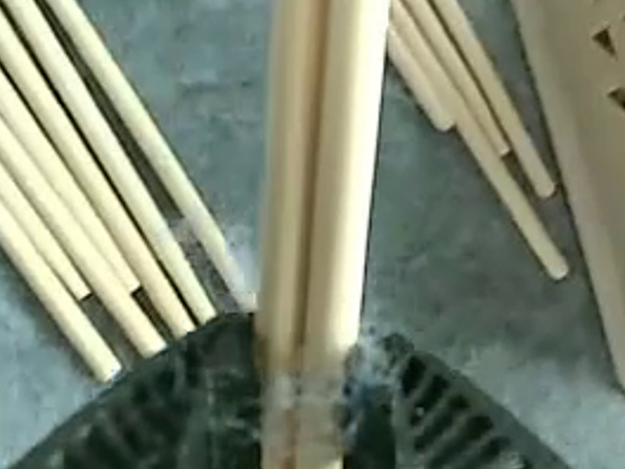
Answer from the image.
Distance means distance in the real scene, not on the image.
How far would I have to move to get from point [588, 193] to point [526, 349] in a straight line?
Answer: 46 millimetres
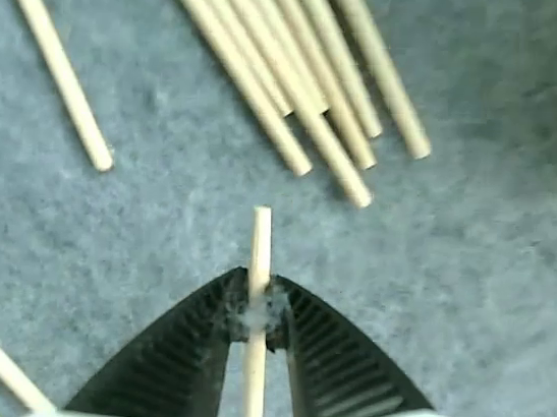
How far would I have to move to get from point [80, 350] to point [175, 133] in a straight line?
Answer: 83 millimetres
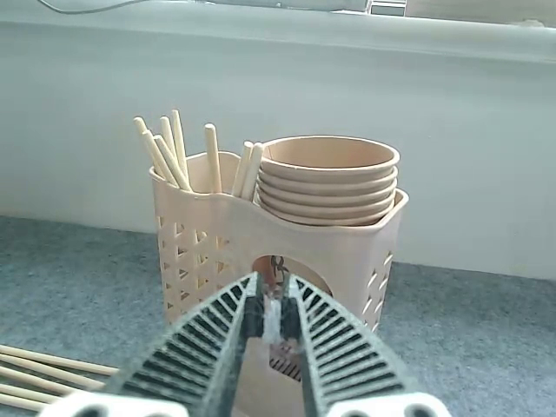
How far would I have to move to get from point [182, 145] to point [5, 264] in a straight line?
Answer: 304 millimetres
